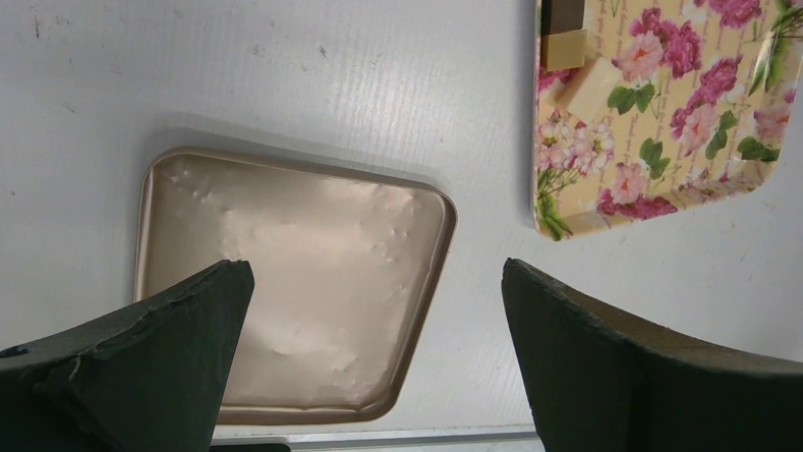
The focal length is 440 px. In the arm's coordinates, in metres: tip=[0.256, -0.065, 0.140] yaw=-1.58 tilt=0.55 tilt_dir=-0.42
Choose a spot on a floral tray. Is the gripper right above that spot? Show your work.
Floral tray: pixel (693, 24)
Spot straight below the gripper: (326, 170)
Error right in the picture ≈ 0.244 m
Error up in the picture ≈ 0.083 m
Picture right, in the arm's axes = (cos(yaw), sin(yaw)) = (cos(-1.58), sin(-1.58)) = (-0.009, -1.000)
Picture up, in the arm's axes = (-sin(yaw), cos(yaw)) = (1.000, -0.009)
Move = error right × picture right + error up × picture up = 0.244 × (-0.009, -1.000) + 0.083 × (1.000, -0.009) = (0.081, -0.245) m
New position = tip + move = (0.256, -0.065) + (0.081, -0.245) = (0.337, -0.310) m
Length of the move = √(0.081² + (-0.245)²) = 0.258 m
Lined up (within 0.02 m)? 0.258 ≥ 0.02, so no
